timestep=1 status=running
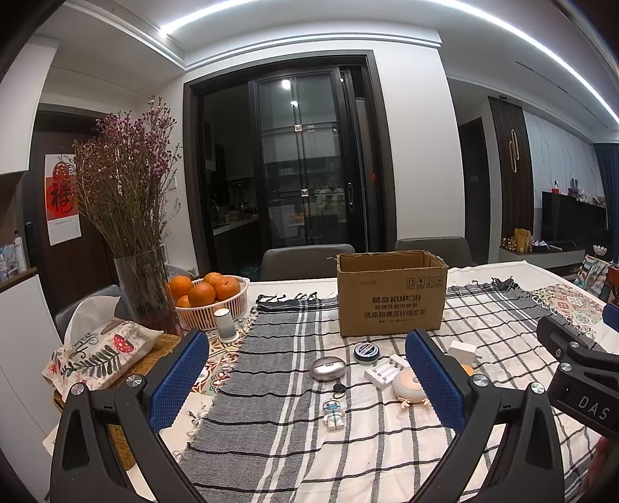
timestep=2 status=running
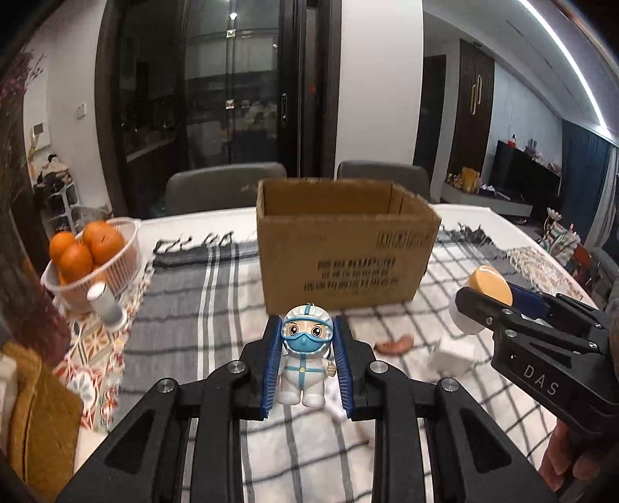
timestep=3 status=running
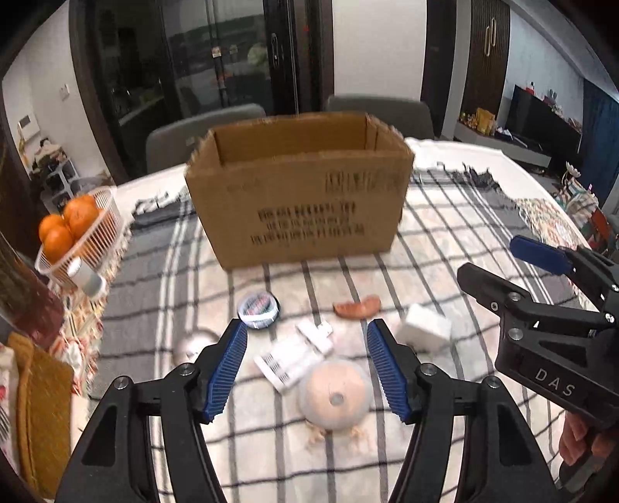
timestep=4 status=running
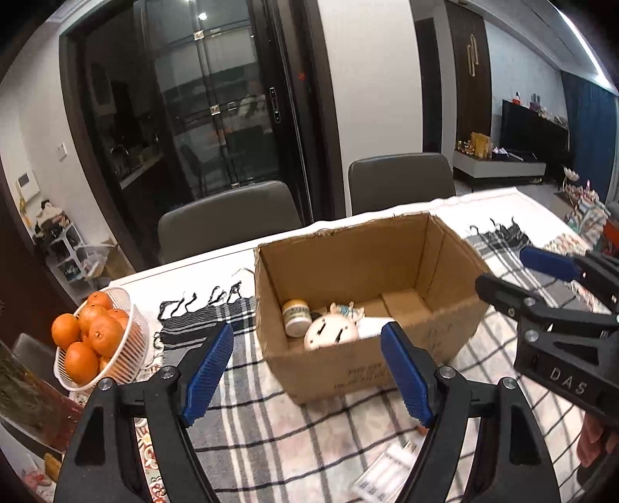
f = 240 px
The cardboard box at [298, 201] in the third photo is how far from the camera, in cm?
23.5 centimetres
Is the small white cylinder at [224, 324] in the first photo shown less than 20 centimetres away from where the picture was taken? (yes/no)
no
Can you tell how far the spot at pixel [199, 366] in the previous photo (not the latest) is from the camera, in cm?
8.1 centimetres
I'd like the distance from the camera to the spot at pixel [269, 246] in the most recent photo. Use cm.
27.9 centimetres
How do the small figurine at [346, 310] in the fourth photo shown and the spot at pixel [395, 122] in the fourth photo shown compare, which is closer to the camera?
the small figurine at [346, 310] in the fourth photo shown
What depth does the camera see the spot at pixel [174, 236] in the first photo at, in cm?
178.3 centimetres
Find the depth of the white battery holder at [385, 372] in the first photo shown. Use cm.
36.9 centimetres
